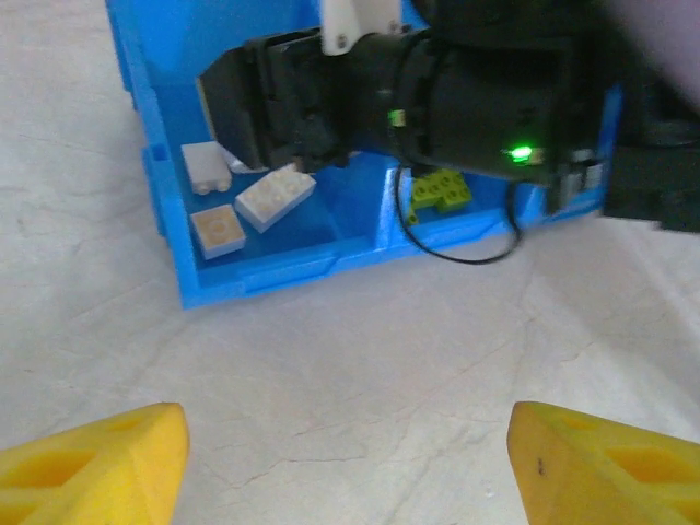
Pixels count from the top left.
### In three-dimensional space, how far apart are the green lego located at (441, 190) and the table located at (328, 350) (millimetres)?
188 mm.

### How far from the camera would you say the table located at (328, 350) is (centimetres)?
33.8 cm.

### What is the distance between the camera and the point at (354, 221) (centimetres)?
34.1 cm.

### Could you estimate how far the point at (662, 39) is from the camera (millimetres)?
118 mm.

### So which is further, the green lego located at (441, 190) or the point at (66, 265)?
The green lego located at (441, 190).

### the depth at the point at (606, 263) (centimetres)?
47.1 cm.

